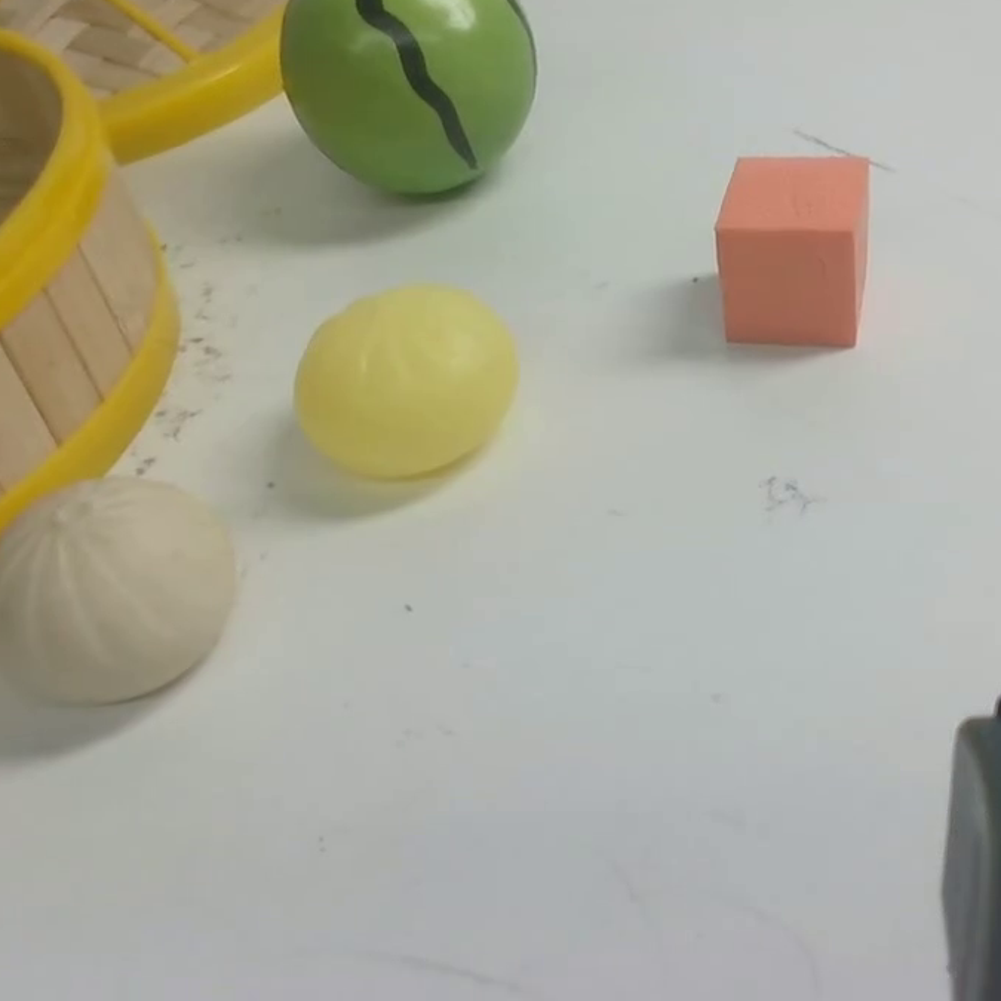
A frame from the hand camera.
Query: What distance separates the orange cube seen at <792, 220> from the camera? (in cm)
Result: 31.7 centimetres
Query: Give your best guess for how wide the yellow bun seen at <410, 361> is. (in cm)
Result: 5.3 centimetres
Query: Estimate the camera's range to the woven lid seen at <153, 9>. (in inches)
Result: 19.2 inches
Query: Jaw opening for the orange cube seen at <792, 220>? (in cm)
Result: 3.6 centimetres
